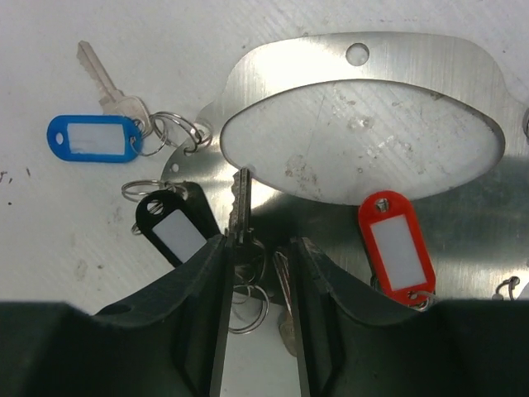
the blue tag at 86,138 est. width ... 2.2 cm
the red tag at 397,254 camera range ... 15.1 cm
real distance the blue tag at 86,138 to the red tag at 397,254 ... 15.2 cm
